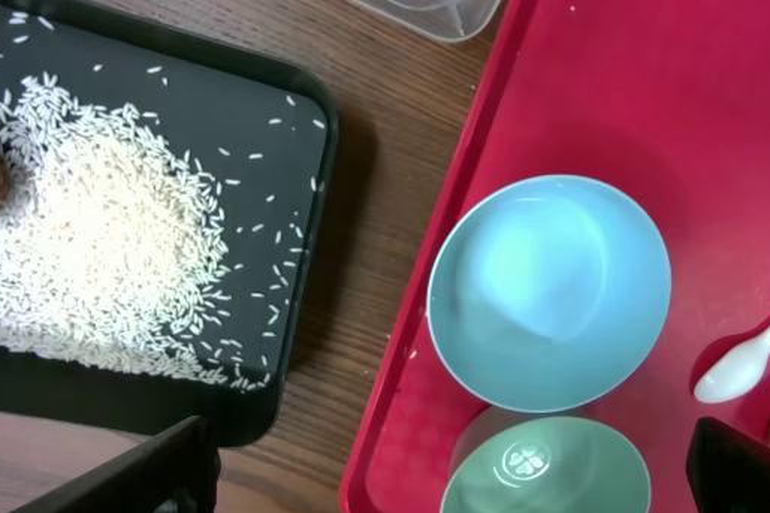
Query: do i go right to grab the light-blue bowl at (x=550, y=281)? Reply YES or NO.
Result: YES.
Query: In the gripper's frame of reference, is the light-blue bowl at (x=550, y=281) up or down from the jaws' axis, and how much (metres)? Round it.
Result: Down by 0.06 metres.
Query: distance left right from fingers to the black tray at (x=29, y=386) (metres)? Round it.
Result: Left by 0.22 metres.
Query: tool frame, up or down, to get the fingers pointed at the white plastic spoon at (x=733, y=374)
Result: Down.
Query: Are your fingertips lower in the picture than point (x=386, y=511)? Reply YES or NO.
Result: NO.
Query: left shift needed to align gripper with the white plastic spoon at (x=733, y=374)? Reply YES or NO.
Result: NO.
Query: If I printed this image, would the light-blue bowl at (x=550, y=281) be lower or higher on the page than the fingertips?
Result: Higher.
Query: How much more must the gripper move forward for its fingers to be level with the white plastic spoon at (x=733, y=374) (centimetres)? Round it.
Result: Approx. 17 centimetres.
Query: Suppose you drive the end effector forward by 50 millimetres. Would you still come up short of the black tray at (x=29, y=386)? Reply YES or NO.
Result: YES.
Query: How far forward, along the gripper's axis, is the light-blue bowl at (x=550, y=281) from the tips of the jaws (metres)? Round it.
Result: Approx. 0.18 metres.
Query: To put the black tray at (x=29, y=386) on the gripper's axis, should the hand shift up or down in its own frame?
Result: Down.
